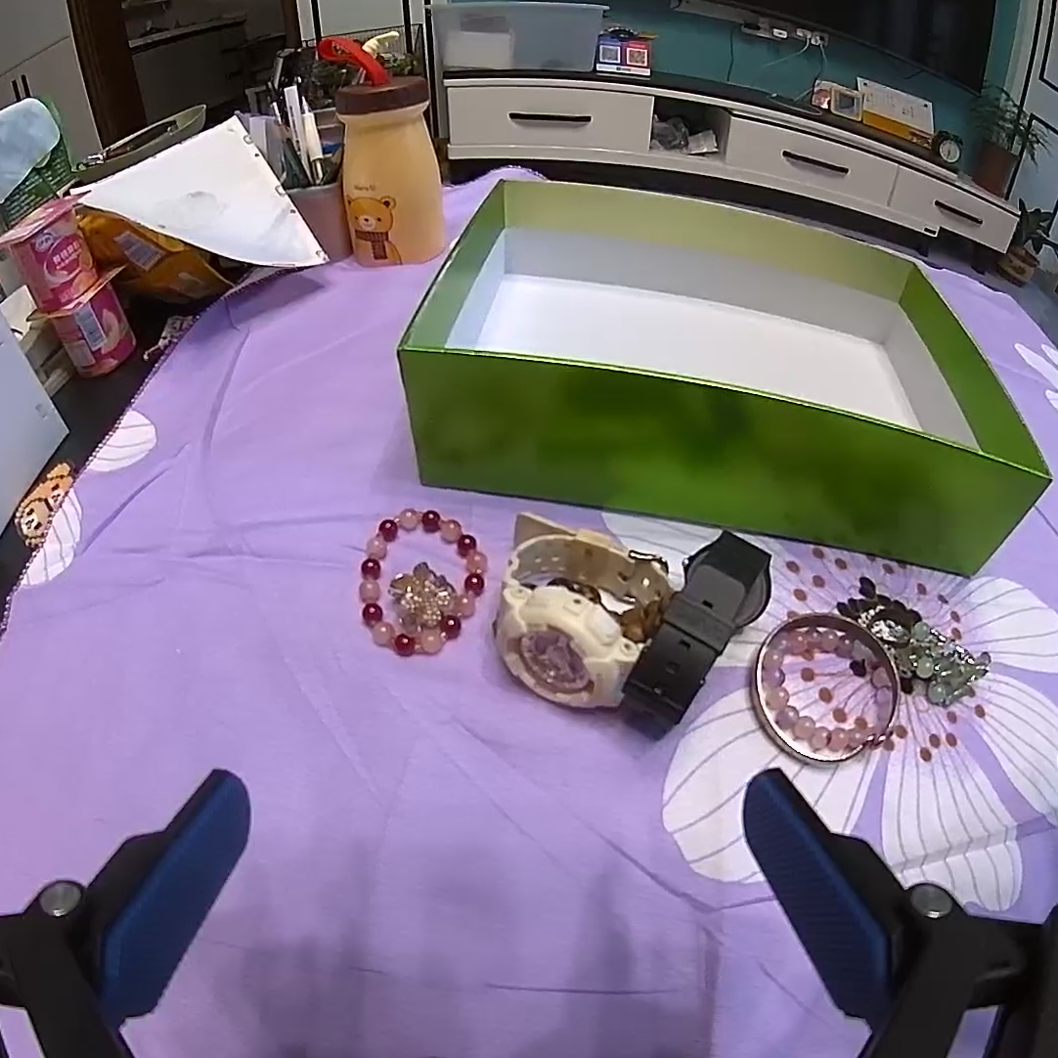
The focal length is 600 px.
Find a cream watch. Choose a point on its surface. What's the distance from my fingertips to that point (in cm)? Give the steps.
Where the fingertips would meet: pixel (492, 757), depth ≈ 13.1 cm
Cream watch: pixel (583, 604), depth ≈ 17.9 cm
Ahead = object depth - fingertip depth = 17.9 - 13.1 = 4.8 cm
Right of the fingertips ≈ 2.7 cm
Down from the fingertips ≈ -3.4 cm
Distance = √(ahead² + right² + down²) = √(4.8² + 2.7² + (-3.4)²) = 6.5 cm
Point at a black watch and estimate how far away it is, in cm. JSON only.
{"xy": [725, 592], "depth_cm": 16.9}
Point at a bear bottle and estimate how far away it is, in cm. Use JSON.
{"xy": [387, 158], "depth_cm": 31.4}
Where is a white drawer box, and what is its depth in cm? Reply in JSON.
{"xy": [485, 114], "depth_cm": 133.1}
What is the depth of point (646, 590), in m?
0.200
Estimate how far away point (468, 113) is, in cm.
132.9
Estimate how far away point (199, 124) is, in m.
0.355
